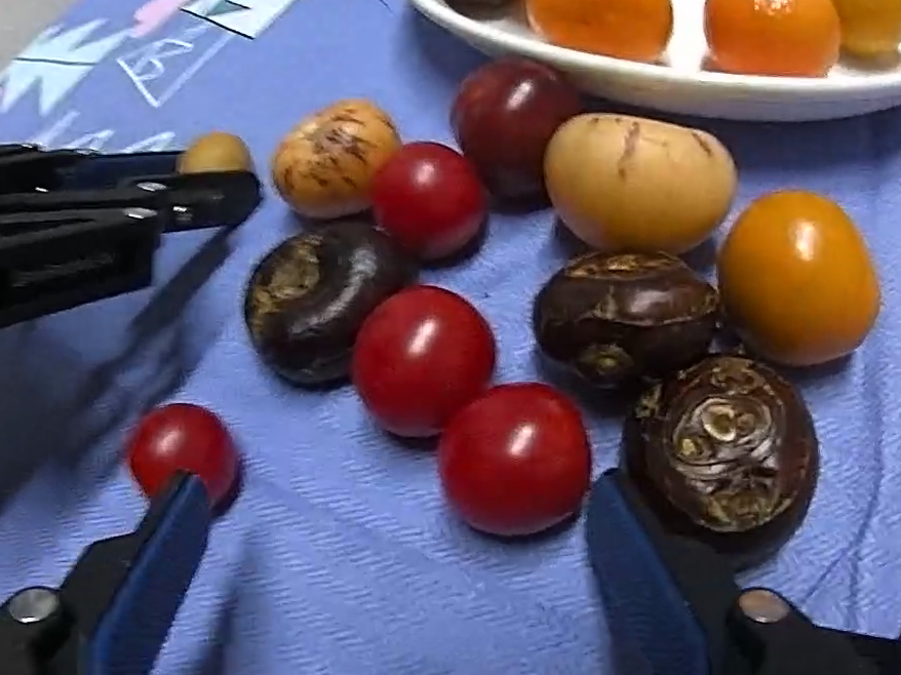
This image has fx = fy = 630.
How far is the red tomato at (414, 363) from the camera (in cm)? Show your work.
Physical span ≈ 3.1 cm
Opposite edges: (368, 408), (473, 307)
Span in the image = √((473 − 368)² + (408 − 307)²) = 146 px
Depth = focal length × physical span ÷ span in the image = 630 × 3.1 ÷ 146 = 13.4 cm
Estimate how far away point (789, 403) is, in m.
0.102
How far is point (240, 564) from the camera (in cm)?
13.9
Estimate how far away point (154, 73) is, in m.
0.318
